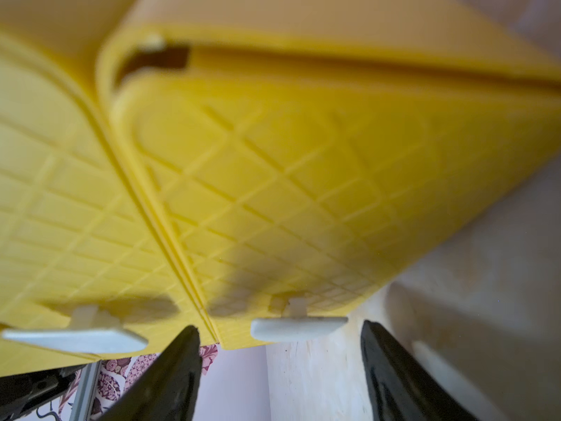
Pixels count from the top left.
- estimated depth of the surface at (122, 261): 0.06m
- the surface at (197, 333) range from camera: 0.10m
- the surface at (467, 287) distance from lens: 0.06m
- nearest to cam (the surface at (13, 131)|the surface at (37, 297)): the surface at (13, 131)
